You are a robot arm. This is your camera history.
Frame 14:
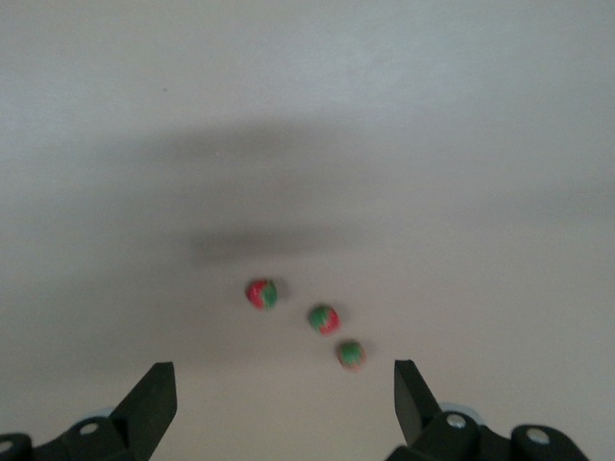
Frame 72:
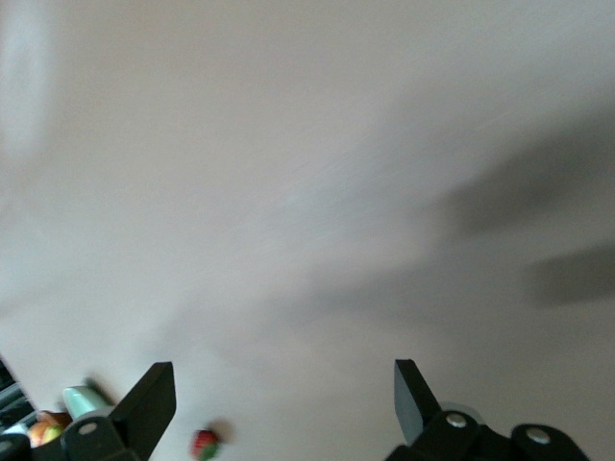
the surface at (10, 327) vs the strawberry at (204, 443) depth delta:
46 centimeters
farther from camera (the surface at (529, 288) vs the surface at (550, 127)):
the surface at (529, 288)
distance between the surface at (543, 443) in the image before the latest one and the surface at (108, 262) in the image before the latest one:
45 centimeters
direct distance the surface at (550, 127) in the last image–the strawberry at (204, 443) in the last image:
44 centimeters
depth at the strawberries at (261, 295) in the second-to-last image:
42 centimeters
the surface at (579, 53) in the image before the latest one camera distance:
35 centimeters
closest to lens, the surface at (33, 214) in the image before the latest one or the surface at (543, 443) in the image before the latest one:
the surface at (543, 443) in the image before the latest one
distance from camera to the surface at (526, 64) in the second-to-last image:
35 centimeters
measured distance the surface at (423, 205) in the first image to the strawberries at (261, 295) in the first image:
21 centimeters
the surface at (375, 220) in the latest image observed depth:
19 centimeters
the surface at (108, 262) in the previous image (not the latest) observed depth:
43 centimeters
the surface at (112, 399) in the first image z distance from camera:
49 centimeters
